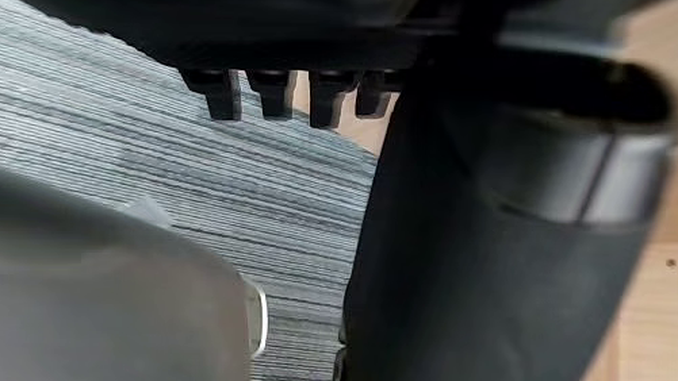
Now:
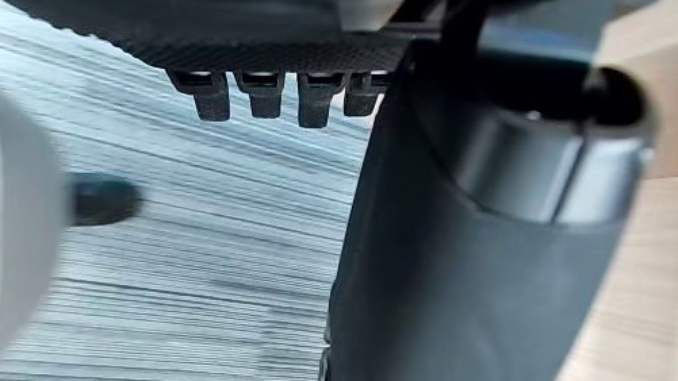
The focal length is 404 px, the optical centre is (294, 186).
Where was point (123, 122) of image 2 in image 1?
[163, 194]
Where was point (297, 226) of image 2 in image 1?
hidden
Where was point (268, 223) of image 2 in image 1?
[325, 300]
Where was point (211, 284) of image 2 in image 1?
[266, 380]
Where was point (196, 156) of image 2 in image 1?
[244, 227]
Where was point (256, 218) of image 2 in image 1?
[311, 295]
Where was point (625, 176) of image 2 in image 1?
on the gripper
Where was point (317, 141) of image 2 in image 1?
hidden
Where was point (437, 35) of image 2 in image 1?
on the gripper
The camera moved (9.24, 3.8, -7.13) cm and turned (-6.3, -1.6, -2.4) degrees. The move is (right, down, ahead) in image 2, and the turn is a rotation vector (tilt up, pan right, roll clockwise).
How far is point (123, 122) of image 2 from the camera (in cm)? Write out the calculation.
Match in image 1: (163, 194)
Lens distortion: small
Without the rotation = (163, 194) rotated by (6.3, 1.6, 2.4) degrees = (176, 144)
Parallax in x = 176 − 123 = 53 px
Pixels from centre = 176 − 294 = -118 px
Depth = (focal length × move right − pixels from centre × move ahead) / parallax = (404 × 9.24 − (-118) × (-7.13)) / 53 = (3732.96 − 841.34) / 53 = 2891.62 / 53 = 54.6 cm
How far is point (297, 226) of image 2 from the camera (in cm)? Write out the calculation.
Match in image 1: hidden, so can't triangulate
Depth by eye ≈ 64.9 cm
